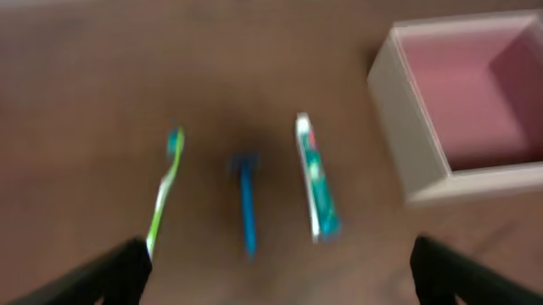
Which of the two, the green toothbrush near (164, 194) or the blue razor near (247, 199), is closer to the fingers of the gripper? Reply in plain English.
The blue razor is the closer one.
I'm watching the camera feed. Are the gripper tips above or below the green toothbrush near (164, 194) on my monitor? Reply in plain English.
The gripper tips appear below the green toothbrush near (164, 194) in the picture.
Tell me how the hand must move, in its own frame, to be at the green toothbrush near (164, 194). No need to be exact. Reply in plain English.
You'd move 0.13 meters left, 0.12 meters down and 0.21 meters forward.
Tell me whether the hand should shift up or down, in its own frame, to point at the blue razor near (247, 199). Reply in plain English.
In the end effector's frame, pointing straight at the blue razor near (247, 199) requires the gripper to move down.
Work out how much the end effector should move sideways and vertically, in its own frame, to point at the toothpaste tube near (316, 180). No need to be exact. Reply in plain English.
To center the toothpaste tube near (316, 180) on the tool axis, the gripper moves 0.05 meters right and 0.10 meters down.
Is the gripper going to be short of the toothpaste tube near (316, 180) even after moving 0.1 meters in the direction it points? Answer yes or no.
Yes.
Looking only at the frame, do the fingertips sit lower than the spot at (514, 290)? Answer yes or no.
No.
